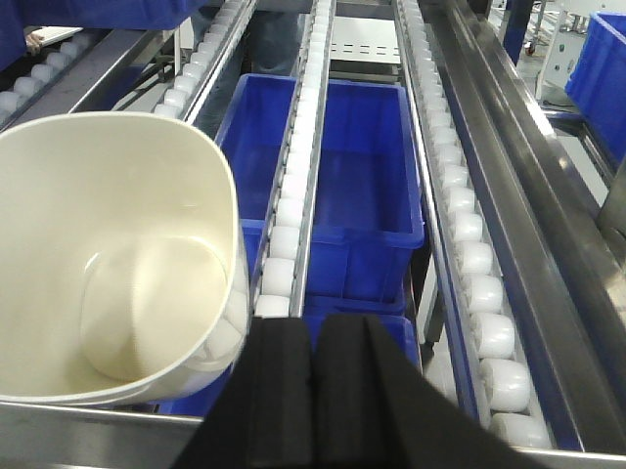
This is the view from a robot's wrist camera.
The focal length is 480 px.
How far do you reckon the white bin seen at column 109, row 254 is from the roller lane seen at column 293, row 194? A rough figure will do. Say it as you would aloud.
one hundred sixty millimetres
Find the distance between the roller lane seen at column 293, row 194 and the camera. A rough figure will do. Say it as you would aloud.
four hundred twenty-one millimetres
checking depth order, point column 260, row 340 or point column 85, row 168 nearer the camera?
point column 260, row 340
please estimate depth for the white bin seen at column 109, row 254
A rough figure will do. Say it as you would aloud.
three hundred twenty-two millimetres
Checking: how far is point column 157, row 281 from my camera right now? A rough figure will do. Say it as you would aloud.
three hundred seventeen millimetres
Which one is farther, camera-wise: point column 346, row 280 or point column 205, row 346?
point column 346, row 280
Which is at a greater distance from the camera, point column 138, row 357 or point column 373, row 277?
point column 373, row 277
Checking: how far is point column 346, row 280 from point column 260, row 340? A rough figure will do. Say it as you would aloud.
seven hundred eight millimetres
